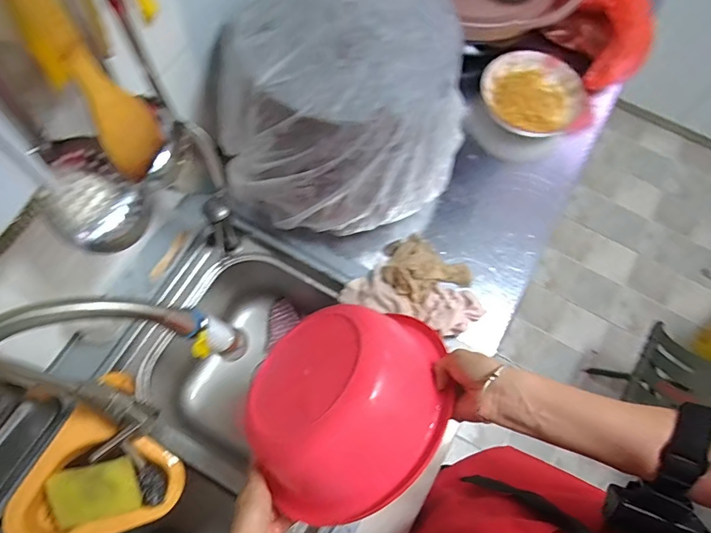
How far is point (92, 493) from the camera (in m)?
0.63
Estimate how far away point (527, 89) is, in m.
0.85
